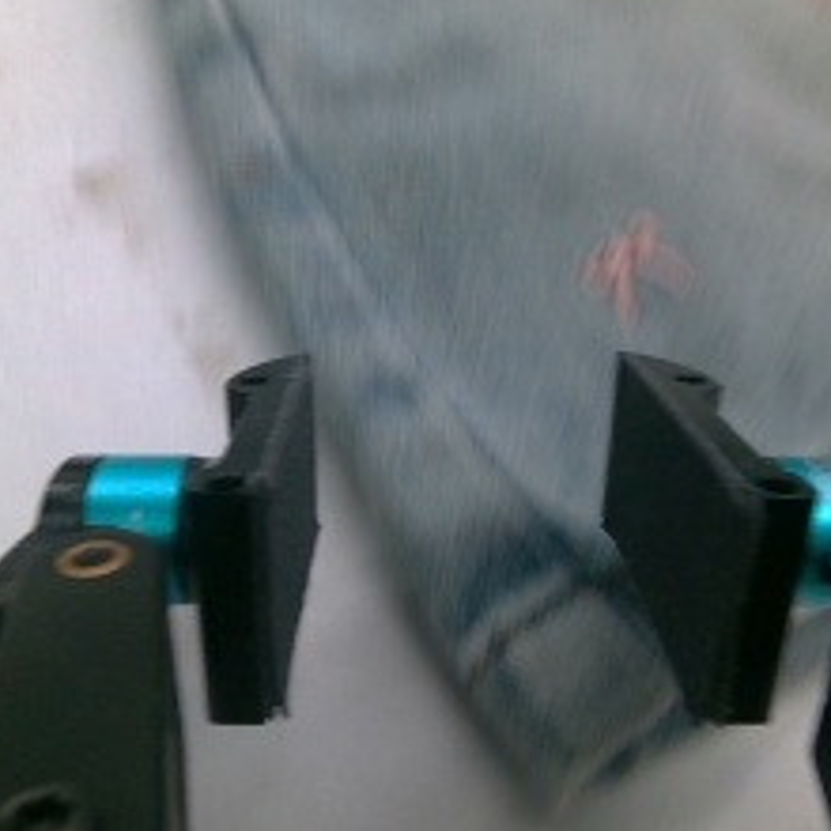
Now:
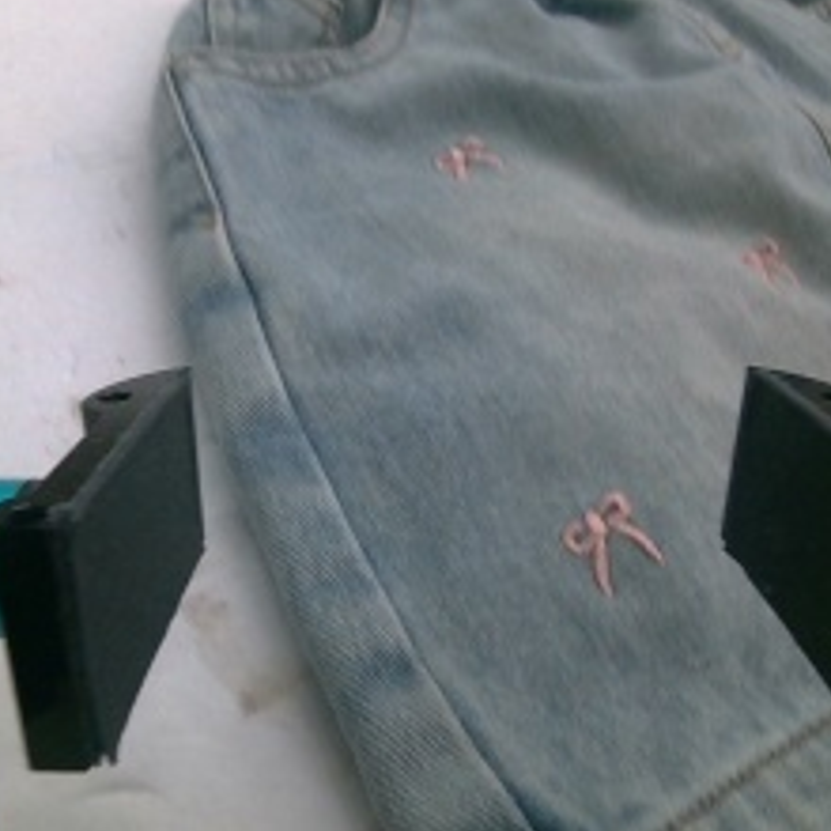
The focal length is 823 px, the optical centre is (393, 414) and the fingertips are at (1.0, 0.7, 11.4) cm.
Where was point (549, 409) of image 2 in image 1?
[568, 134]
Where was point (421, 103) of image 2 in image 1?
out of view
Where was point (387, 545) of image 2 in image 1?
[392, 273]
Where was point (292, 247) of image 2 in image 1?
out of view
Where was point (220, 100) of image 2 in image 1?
out of view
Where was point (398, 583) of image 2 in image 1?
[405, 308]
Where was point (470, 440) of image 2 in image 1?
[479, 168]
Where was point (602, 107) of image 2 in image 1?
out of view
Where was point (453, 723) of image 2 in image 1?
[458, 437]
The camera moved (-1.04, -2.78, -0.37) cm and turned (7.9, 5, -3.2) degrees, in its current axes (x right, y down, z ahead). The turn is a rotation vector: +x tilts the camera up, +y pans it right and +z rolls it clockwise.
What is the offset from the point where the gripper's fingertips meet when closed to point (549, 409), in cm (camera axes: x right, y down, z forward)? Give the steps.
Same point in image 1: (568, 134)
Lens distortion: small
With the camera's turn undone = (568, 134) rotated by (-7.9, -5, 3.2) degrees = (501, 266)
Parallax in y = 266 - 409 = -143 px
Pixels from centre = 266 - 414 = -148 px
Depth = (focal length · move down - pixels from centre · move ahead) / parallax = (823 · (-2.78) - (-148) · (-0.37)) / (-143) = (-2287.94 - 54.76) / (-143) = -2342.7 / (-143) = 16.4 cm
Right of the camera = (x - centre x) · depth / focal length = (549 - 393) · 16.4 / 823 = 3.1 cm
Down from the camera = (y - centre y) · depth / focal length = (409 - 414) · 16.4 / 823 = -0.1 cm
Offset = (right, down, depth) - fingertips = (3.1, -0.1, 16.4) - (1.0, 0.7, 11.4) = (2.1, -0.8, 5.0) cm
If I closed now, would that point be between the fingertips? no
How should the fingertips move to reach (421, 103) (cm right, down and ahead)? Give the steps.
Same point in image 1: out of view, so can't triangulate
Depth ≈ 22.7 cm
Right of the camera = (x - centre x) · depth / focal length = (421 - 393) · 22.7 / 823 = 0.8 cm
Down from the camera = (y - centre y) · depth / focal length = (103 - 414) · 22.7 / 823 = -8.6 cm
Offset = (right, down, depth) - fingertips = (0.8, -8.6, 22.7) - (1.0, 0.7, 11.4) = (-0.2, -9.3, 11.3) cm
If I closed now, would that point be between the fingertips? no
